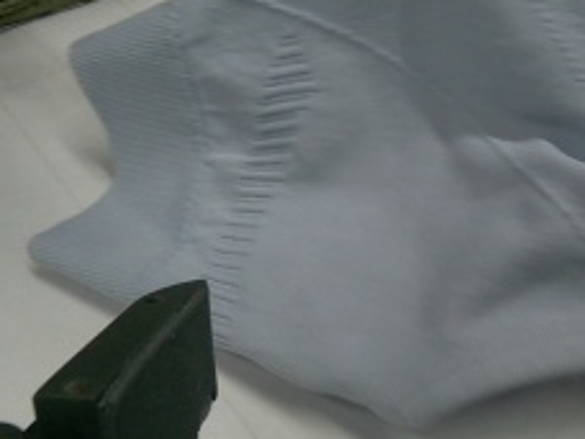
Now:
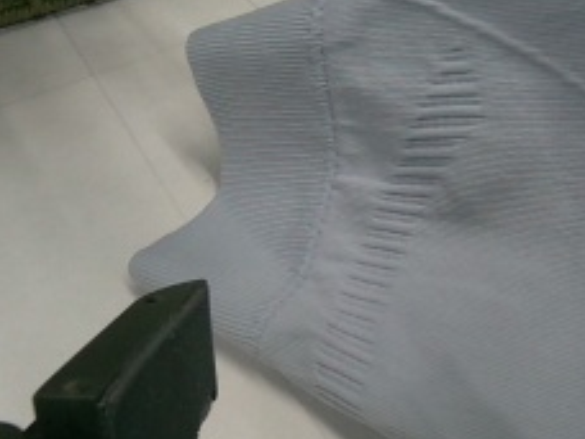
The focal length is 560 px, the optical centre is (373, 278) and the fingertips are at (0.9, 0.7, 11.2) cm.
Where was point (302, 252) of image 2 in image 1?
[182, 222]
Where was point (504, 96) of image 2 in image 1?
[331, 71]
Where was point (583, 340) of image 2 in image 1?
[407, 261]
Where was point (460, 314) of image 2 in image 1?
[311, 254]
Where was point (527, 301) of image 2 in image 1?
[364, 237]
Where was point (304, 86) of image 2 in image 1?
[171, 79]
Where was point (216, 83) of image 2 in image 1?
[98, 84]
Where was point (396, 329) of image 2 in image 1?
[258, 273]
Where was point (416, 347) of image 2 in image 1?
[274, 284]
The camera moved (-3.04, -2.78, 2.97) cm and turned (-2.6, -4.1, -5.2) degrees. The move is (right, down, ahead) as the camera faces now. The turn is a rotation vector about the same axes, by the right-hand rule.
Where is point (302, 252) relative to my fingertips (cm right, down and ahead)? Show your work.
In image 1: (182, 222)
Lens distortion: small
Without the rotation = (182, 222) rotated by (2.6, 4.1, 5.2) degrees = (232, 183)
Parallax in x = 232 - 302 = -70 px
Pixels from centre = 232 - 373 = -141 px
Depth = (focal length · move right - pixels from centre · move ahead) / parallax = (560 · (-3.04) - (-141) · 2.97) / (-70) = (-1702.4 - (-418.77)) / (-70) = -1283.63 / (-70) = 18.3 cm
Right of the camera = (x - centre x) · depth / focal length = (302 - 373) · 18.3 / 560 = -2.3 cm
Down from the camera = (y - centre y) · depth / focal length = (252 - 278) · 18.3 / 560 = -0.8 cm
From the fingertips = (right, down, depth) - fingertips = (-2.3, -0.8, 18.3) - (0.9, 0.7, 11.2) = (-3.2, -1.5, 7.1) cm
Between the fingers? no
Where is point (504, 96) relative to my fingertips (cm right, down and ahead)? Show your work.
In image 1: (331, 71)
Lens distortion: small
Without the rotation = (331, 71) rotated by (2.6, 4.1, 5.2) degrees = (391, 41)
Parallax in x = 391 - 504 = -113 px
Pixels from centre = 391 - 373 = 18 px
Depth = (focal length · move right - pixels from centre · move ahead) / parallax = (560 · (-3.04) - 18 · 2.97) / (-113) = (-1702.4 - 53.46) / (-113) = -1755.86 / (-113) = 15.5 cm
Right of the camera = (x - centre x) · depth / focal length = (504 - 373) · 15.5 / 560 = 3.6 cm
Down from the camera = (y - centre y) · depth / focal length = (96 - 278) · 15.5 / 560 = -5.0 cm
From the fingertips = (right, down, depth) - fingertips = (3.6, -5.0, 15.5) - (0.9, 0.7, 11.2) = (2.7, -5.7, 4.3) cm
Between the fingers? no
